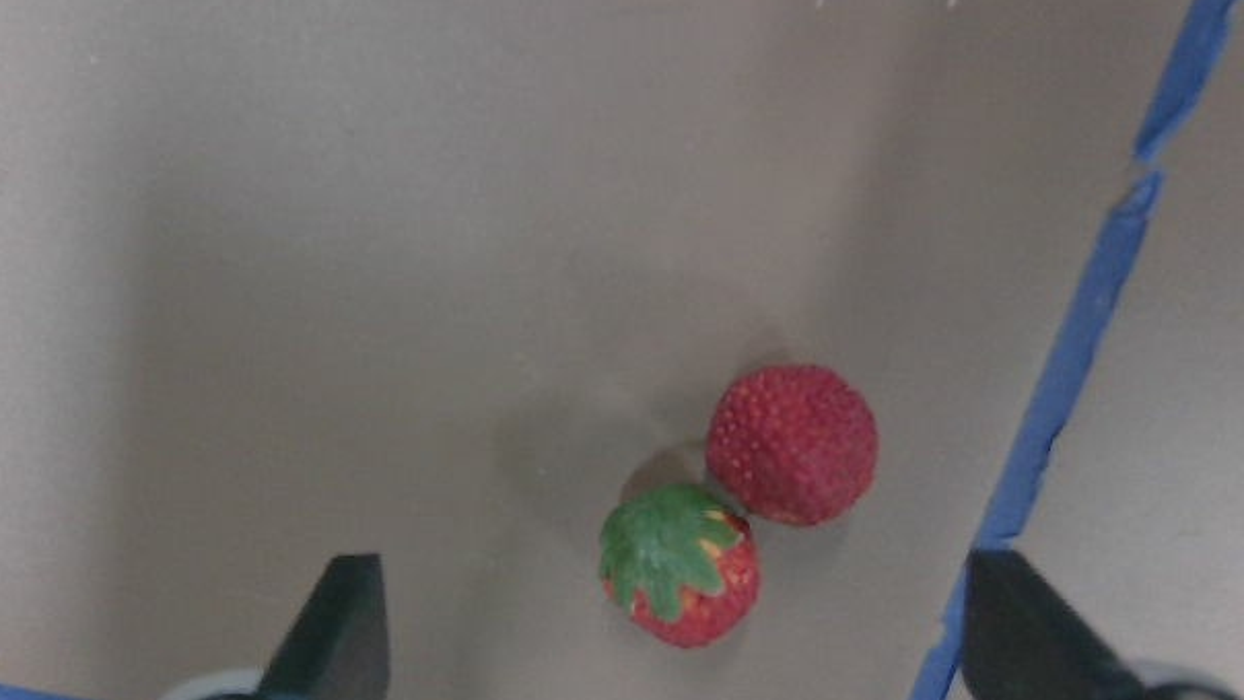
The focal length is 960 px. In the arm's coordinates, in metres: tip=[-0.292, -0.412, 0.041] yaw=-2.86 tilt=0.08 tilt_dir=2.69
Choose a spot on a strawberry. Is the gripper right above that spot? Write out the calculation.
Strawberry: at (678, 567)
Spot straight below the gripper: (654, 510)
Offset right in the image ~ 0.003 m
Offset up in the image ~ -0.008 m
Image right, in the arm's axes = (cos(yaw), sin(yaw)) = (cos(-2.86), sin(-2.86)) = (-0.961, -0.278)
Image up, in the arm's axes = (-sin(yaw), cos(yaw)) = (0.278, -0.961)
Move = offset right * image right + offset up * image up = 0.003 * (-0.961, -0.278) + (-0.008) * (0.278, -0.961) = (-0.005, 0.007) m
Target = tip + move = (-0.292, -0.412) + (-0.005, 0.007) = (-0.297, -0.405) m
Length of the move = sqrt((-0.005)**2 + 0.007**2) = 0.009 m
Lined up (within 0.02 m)? 0.009 < 0.02, so yes
